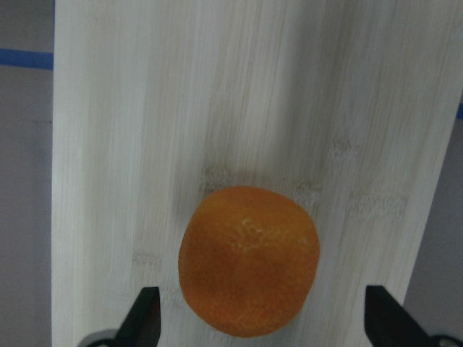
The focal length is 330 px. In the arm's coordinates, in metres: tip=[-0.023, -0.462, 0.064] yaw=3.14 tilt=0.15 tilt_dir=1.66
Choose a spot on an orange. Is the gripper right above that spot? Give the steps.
Orange: at (249, 259)
Going straight down, the gripper lands at: (259, 294)
Offset right in the picture ≈ -0.005 m
Offset up in the picture ≈ 0.024 m
Picture right, in the arm's axes = (cos(yaw), sin(yaw)) = (cos(3.14), sin(3.14)) = (-1.000, 0.002)
Picture up, in the arm's axes = (-sin(yaw), cos(yaw)) = (-0.002, -1.000)
Move = offset right · picture right + offset up · picture up = -0.005 · (-1.000, 0.002) + 0.024 · (-0.002, -1.000) = (0.005, -0.024) m
New position = tip + move = (-0.023, -0.462) + (0.005, -0.024) = (-0.018, -0.486) m
Distance to move = √(0.005² + (-0.024)²) = 0.025 m
Lined up (within 0.02 m)? 0.025 ≥ 0.02, so no
